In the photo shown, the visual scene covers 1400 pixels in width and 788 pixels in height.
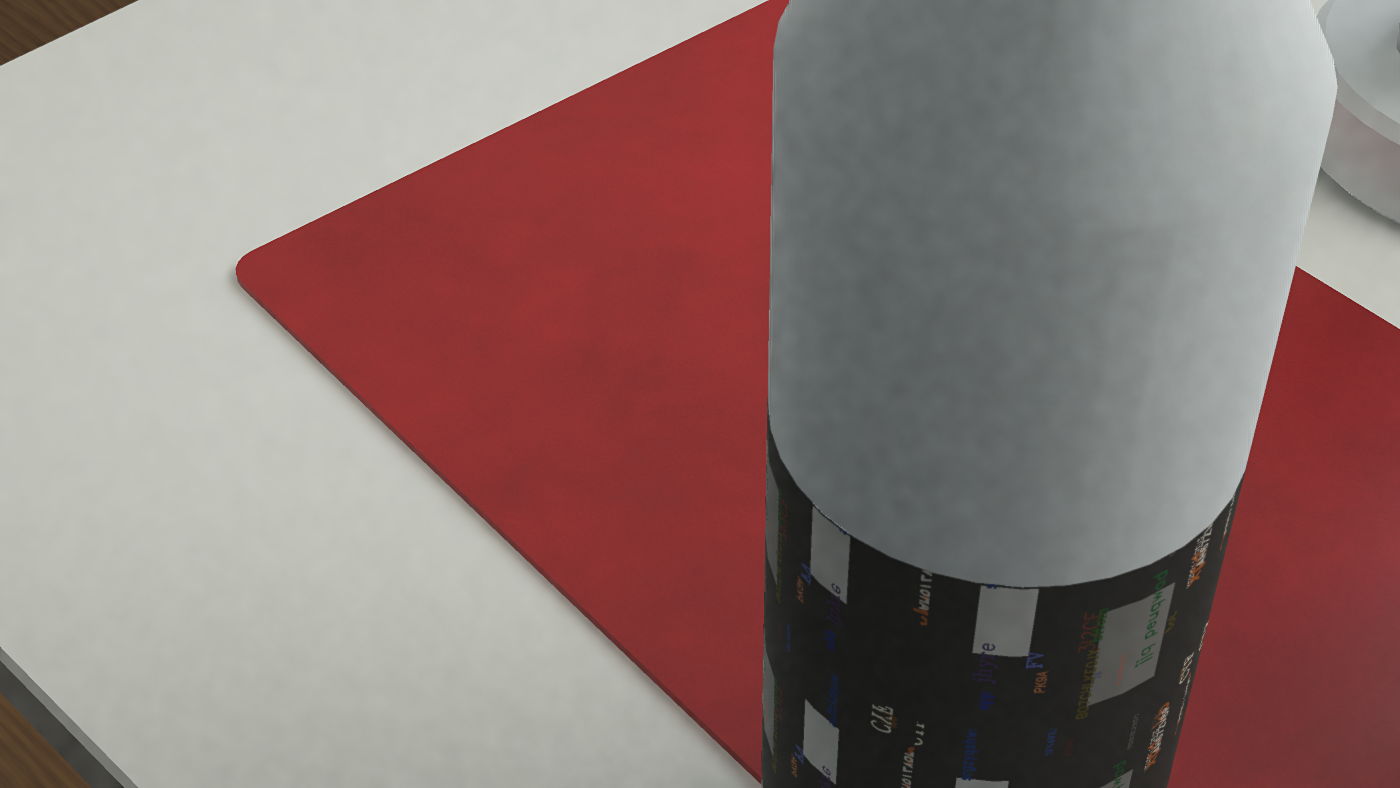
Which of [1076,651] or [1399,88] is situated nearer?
[1076,651]

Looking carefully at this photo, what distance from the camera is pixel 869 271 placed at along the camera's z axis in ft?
1.031

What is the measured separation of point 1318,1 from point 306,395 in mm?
401

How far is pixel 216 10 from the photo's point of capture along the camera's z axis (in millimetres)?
761

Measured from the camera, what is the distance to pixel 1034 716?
0.372 metres

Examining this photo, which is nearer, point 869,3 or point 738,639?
point 869,3

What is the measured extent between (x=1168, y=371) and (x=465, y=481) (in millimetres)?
300

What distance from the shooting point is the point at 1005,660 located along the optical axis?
1.184 ft

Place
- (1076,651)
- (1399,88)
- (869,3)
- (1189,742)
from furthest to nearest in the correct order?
(1399,88) → (1189,742) → (1076,651) → (869,3)

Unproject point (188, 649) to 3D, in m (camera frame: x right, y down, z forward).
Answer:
(-0.135, 0.067, 0.542)

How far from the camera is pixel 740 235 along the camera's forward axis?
65.9 cm

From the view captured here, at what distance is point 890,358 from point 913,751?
0.315 ft

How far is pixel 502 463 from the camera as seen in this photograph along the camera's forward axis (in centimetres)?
58.6

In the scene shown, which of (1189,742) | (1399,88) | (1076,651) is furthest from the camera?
(1399,88)

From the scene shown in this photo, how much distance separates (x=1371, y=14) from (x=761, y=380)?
0.829 feet

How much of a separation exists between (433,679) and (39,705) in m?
0.103

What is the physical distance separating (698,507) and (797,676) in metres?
0.176

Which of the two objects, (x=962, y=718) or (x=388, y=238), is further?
(x=388, y=238)

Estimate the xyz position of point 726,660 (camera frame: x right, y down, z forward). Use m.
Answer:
(0.007, 0.069, 0.534)

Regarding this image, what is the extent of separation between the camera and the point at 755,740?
51.5 cm

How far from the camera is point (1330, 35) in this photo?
680 mm

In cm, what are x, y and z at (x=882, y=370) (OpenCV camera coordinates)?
(2.9, -0.4, 32.6)

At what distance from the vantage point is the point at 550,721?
52.4 cm
